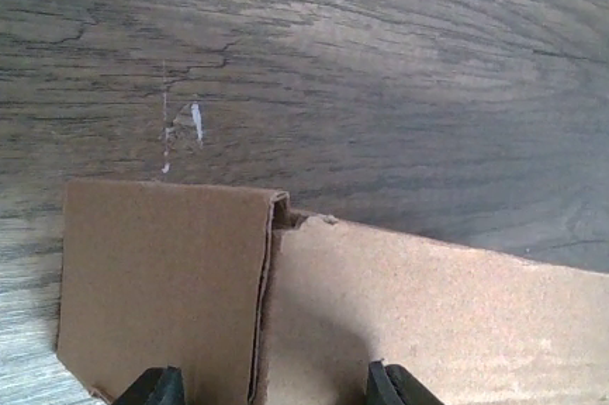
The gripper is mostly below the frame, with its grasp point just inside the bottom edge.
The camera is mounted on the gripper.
How far must the fingertips go to be at the box at pixel (570, 367)? In cm, please. Round it.
8
